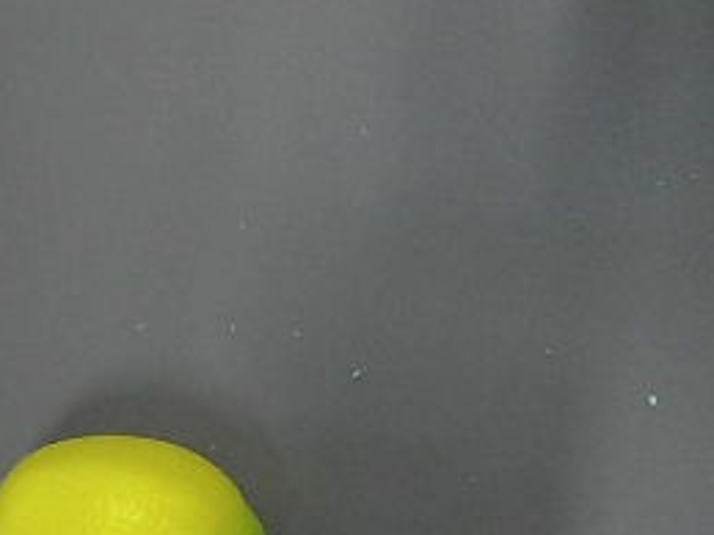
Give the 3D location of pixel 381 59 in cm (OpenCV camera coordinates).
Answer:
(0.9, -7.3, 44.2)

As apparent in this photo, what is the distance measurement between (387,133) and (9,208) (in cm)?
13.8

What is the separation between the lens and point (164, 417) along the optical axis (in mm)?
441

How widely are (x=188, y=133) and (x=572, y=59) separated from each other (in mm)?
137

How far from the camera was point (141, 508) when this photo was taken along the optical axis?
1.254 feet

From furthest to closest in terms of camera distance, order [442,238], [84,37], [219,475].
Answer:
[84,37]
[442,238]
[219,475]

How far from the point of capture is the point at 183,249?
1.466 feet

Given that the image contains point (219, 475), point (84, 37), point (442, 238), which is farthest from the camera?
point (84, 37)

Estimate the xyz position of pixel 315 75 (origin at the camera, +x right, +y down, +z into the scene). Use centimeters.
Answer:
(-1.5, -6.7, 44.6)

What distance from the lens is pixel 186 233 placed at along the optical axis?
1.467 ft

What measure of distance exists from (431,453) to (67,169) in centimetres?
16.4

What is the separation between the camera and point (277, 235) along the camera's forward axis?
1.447ft

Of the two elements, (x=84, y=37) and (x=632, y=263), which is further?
(x=84, y=37)

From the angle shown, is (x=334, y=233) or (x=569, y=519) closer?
(x=569, y=519)

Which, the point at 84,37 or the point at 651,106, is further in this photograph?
the point at 84,37

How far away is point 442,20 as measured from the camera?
0.440 meters

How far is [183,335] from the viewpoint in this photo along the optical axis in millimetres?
443

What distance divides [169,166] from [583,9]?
0.508ft

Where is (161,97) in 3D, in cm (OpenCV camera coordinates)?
(-7.0, -6.1, 45.6)

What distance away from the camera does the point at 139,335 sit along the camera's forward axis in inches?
17.56

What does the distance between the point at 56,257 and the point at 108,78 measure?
67mm

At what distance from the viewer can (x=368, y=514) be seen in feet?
1.389

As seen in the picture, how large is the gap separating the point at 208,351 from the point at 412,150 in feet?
0.320
